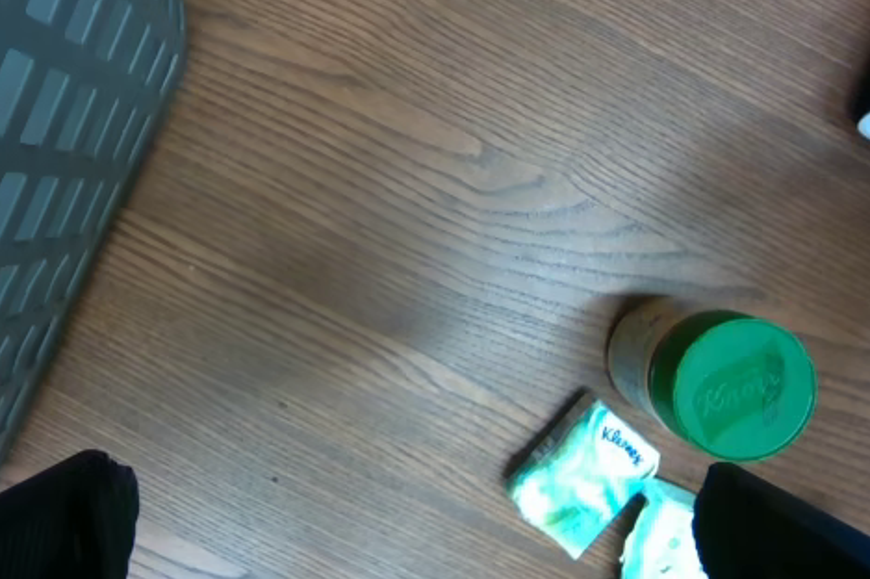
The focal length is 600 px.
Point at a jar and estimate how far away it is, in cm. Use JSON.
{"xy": [709, 366], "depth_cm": 26.4}
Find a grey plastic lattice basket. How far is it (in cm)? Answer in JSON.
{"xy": [0, 43], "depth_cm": 16.2}
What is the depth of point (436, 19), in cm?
33.3
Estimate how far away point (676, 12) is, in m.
0.336
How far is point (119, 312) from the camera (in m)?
0.341
